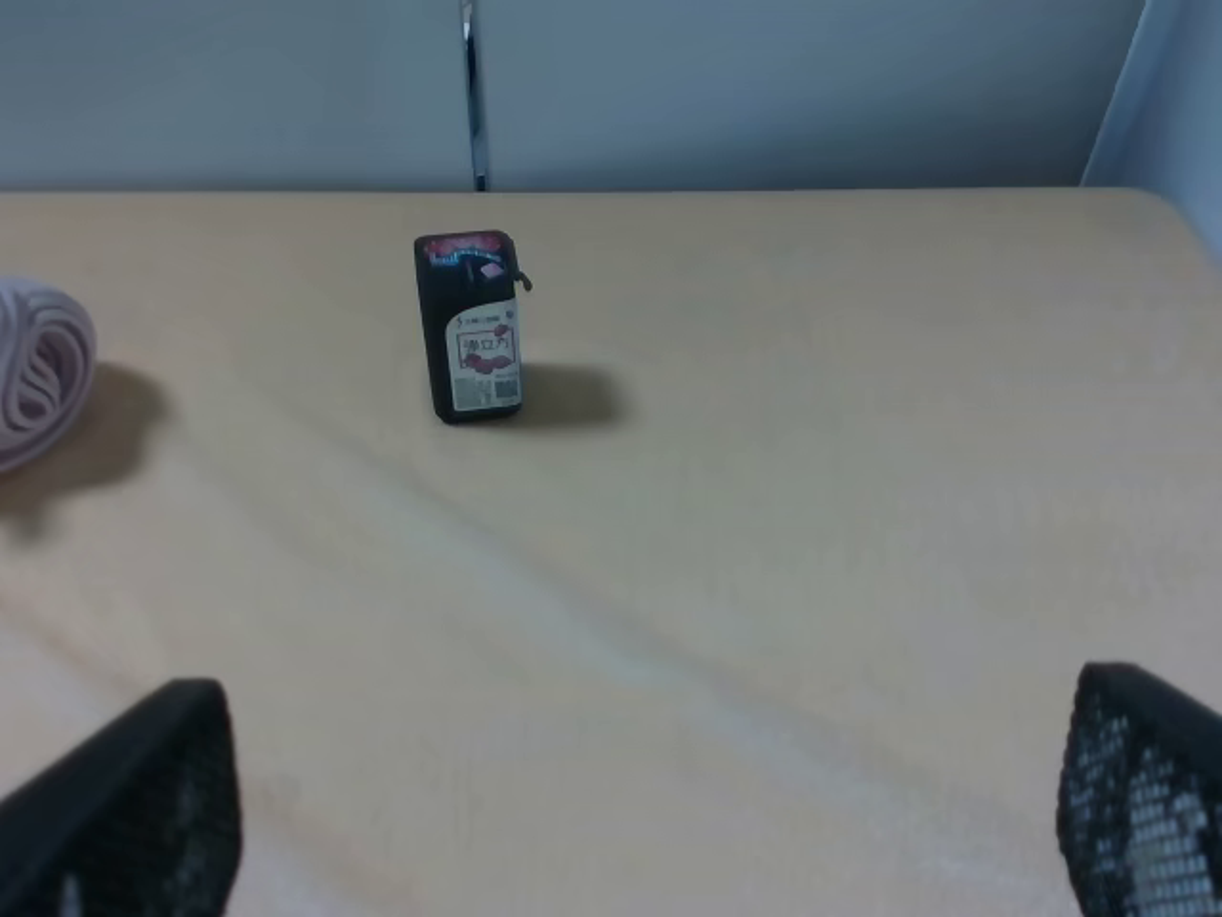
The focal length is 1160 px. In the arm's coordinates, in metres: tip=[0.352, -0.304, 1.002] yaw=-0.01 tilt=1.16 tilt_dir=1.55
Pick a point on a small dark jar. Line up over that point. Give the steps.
Small dark jar: pixel (470, 325)
Spot straight below the gripper: below the picture
Error right in the picture ≈ -0.047 m
Error up in the picture ≈ 0.333 m
Picture right, in the arm's axes = (cos(yaw), sin(yaw)) = (cos(-0.01), sin(-0.01)) = (1.000, -0.010)
Picture up, in the arm's axes = (-sin(yaw), cos(yaw)) = (0.010, 1.000)
Move = error right × picture right + error up × picture up = -0.047 × (1.000, -0.010) + 0.333 × (0.010, 1.000) = (-0.044, 0.333) m
Target = tip + move = (0.352, -0.304) + (-0.044, 0.333) = (0.308, 0.029) m
Distance to move = √((-0.044)² + 0.333²) = 0.336 m
Lined up before the move (within 0.02 m)? 0.336 ≥ 0.02, so no
